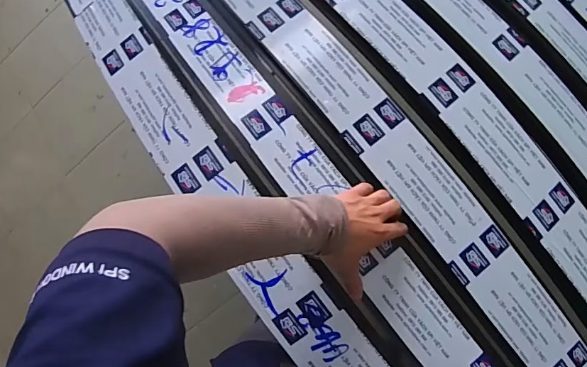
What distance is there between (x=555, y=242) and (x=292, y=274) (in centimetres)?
40.1

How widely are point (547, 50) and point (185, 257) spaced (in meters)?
0.647

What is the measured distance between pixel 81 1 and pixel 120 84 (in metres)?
0.276

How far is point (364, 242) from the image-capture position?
54.5 cm

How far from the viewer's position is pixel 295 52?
2.197 ft

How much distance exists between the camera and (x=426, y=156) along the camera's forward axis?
62.0 centimetres

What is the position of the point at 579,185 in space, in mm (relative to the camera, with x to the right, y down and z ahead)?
(451, 10, 583)

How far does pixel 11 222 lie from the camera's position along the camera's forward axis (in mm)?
1754

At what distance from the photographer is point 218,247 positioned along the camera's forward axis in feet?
1.247

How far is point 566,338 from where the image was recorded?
54.9 centimetres

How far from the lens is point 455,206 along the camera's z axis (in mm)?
605

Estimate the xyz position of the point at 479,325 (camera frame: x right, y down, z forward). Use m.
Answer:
(0.270, 0.212, 0.574)

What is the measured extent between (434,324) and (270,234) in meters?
0.308

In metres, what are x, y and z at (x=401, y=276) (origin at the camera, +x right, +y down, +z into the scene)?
(0.153, 0.133, 0.596)

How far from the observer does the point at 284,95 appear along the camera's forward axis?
2.162ft

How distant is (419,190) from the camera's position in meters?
0.615
